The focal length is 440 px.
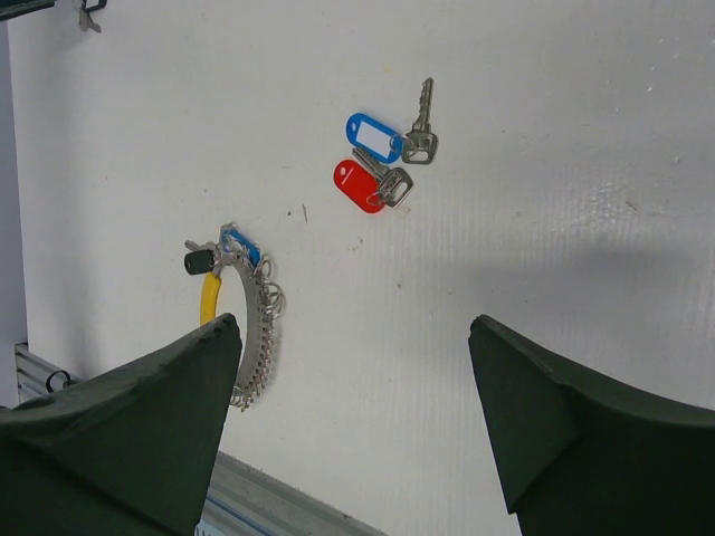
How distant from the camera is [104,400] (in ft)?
0.244

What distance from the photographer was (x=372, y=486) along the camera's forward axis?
1.053 feet

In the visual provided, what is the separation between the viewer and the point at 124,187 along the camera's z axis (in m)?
0.491

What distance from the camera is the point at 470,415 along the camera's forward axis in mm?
271

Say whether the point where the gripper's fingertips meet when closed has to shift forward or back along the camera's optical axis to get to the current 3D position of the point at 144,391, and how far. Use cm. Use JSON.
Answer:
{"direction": "back", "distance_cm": 6.6}

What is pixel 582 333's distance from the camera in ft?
0.756

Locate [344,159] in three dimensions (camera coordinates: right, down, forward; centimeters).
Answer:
(-1.0, -8.0, 31.1)

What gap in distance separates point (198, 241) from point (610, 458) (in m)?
0.406

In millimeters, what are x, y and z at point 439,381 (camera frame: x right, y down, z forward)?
(52, 72, 282)

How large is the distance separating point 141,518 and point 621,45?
0.869 ft

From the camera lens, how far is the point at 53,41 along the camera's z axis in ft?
1.859

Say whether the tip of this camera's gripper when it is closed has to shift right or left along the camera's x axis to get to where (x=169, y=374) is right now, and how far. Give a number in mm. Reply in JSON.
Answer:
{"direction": "left", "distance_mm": 40}

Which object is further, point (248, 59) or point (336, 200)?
point (248, 59)

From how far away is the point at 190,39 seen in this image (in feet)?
1.317

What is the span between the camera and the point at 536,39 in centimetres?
23.2

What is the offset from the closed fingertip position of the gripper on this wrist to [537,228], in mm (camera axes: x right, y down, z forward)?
(100, -41, 90)

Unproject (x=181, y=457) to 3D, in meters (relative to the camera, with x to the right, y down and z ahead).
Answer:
(-0.041, 0.043, 0.100)

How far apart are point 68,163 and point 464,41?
54.7cm

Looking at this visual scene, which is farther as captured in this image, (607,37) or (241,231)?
(241,231)

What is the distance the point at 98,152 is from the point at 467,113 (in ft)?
1.518

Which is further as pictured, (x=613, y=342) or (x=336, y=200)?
(x=336, y=200)

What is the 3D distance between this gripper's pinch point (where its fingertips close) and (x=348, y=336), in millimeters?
176

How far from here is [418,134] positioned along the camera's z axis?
0.904ft

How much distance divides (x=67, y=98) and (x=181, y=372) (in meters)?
0.618

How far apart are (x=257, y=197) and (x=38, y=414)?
12.54 inches

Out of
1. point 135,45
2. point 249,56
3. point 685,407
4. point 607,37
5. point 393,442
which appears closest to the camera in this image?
point 685,407

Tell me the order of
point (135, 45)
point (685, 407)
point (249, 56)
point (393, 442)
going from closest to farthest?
point (685, 407) → point (393, 442) → point (249, 56) → point (135, 45)
